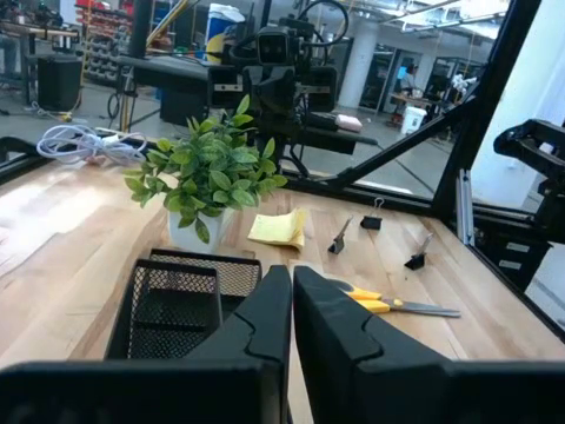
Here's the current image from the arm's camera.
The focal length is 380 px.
So how far away from us is pixel (299, 369) in this picture?
(A) 1046 millimeters (B) 276 millimeters (C) 537 millimeters
B
What depth would a depth sensor at the camera report for pixel (150, 292)?
(A) 310 millimeters (B) 216 millimeters
A
Kindly provide the distance between pixel (299, 369) and pixel (312, 42).
(A) 604 millimeters (B) 407 millimeters (C) 1332 millimeters (D) 897 millimeters
B
Tell me how much more distant pixel (143, 47) is than pixel (200, 144).
(A) 654 millimeters (B) 1031 millimeters (C) 415 millimeters (D) 263 millimeters
A
Based on this photo, what's the distance between pixel (87, 266) and pixel (200, 144)?
(A) 251 millimeters (B) 166 millimeters
B
300 millimeters: is pixel (511, 41) farther than that from the camera?
(A) No (B) Yes
B
